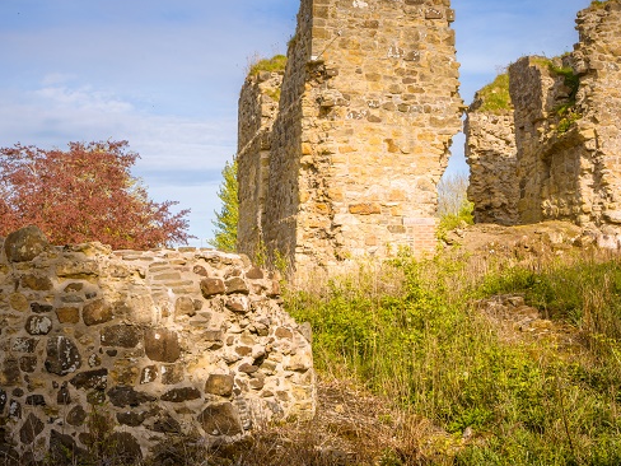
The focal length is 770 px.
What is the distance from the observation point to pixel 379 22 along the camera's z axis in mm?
13025

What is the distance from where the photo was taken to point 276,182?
47.4 ft

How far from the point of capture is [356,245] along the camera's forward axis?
12.6 m

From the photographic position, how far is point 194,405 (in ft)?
21.6

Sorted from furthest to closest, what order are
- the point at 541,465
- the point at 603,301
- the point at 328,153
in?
the point at 328,153 > the point at 603,301 > the point at 541,465

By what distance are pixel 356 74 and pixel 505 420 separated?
24.1 feet

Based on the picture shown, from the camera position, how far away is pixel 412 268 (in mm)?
9908

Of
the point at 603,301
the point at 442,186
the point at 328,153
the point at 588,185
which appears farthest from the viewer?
the point at 442,186

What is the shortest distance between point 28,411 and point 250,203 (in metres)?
10.6

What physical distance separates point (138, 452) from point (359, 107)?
789 cm

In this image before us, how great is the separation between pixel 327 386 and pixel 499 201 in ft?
39.9

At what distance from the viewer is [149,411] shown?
645 centimetres

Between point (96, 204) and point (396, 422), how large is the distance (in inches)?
331

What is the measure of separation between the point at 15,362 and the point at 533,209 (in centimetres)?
1408

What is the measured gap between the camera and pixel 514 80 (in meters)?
18.7

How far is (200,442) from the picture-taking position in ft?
21.1

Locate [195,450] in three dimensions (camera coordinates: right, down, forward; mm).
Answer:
(-938, 1768, 6365)

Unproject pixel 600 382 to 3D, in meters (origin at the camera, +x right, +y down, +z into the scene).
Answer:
(2.92, 1.50, 7.77)

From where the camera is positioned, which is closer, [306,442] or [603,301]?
[306,442]

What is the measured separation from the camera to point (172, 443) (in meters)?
6.39

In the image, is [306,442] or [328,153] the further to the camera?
[328,153]

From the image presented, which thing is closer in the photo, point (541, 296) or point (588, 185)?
point (541, 296)

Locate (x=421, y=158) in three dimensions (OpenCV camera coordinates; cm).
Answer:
(189, -126, 1297)
